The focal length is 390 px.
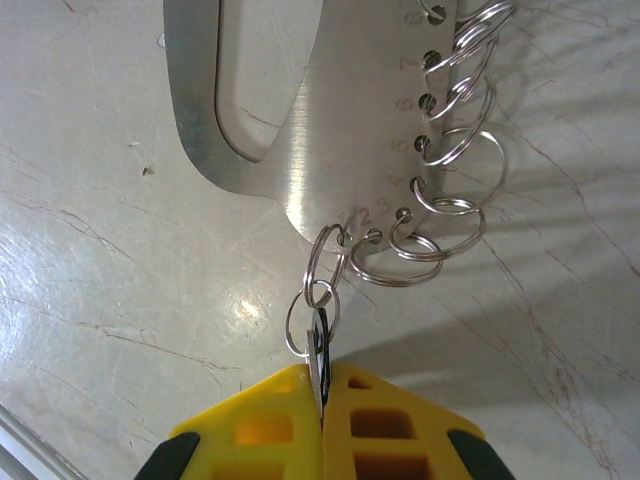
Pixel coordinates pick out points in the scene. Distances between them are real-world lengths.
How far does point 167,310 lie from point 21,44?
103mm

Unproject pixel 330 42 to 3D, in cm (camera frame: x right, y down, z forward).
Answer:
(0.4, -5.3, 10.5)

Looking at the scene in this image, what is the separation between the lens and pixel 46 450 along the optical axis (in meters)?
0.158

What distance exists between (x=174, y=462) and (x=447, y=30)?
107 mm

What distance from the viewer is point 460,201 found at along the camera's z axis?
10.2 cm

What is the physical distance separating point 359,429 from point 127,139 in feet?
0.364

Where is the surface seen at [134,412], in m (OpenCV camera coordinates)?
(-0.066, 0.063, 0.143)

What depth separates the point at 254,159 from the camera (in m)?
0.116

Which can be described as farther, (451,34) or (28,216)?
(28,216)

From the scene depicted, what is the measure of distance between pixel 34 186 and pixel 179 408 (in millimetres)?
95

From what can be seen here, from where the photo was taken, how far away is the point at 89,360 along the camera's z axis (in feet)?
0.476

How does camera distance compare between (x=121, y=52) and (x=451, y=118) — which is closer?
(x=451, y=118)

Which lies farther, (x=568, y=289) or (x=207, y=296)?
(x=207, y=296)

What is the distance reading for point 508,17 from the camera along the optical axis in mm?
93

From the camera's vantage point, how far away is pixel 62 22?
12.7 centimetres

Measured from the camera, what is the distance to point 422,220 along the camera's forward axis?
0.105 meters

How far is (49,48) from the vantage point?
130 mm

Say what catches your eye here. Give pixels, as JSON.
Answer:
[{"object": "keyring", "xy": [309, 346]}]
